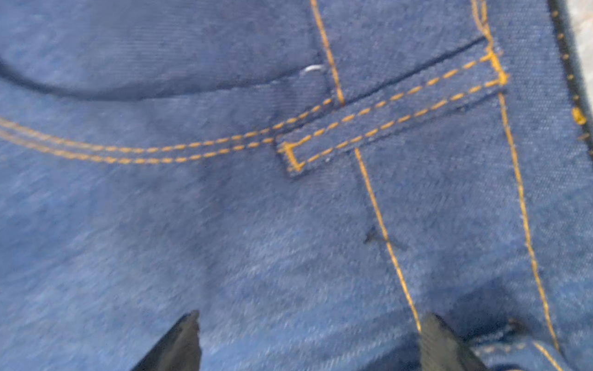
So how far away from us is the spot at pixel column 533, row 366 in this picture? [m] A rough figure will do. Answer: It's about 0.10 meters away.
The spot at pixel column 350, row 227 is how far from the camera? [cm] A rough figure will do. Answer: The depth is 10 centimeters.
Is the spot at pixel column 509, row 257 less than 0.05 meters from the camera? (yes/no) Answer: No.
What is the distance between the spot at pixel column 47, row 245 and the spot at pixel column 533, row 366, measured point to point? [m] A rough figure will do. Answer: Straight line: 0.17 meters.
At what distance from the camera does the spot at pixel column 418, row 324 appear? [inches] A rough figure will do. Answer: About 4 inches.
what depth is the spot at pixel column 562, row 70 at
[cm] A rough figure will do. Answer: About 8 centimeters.
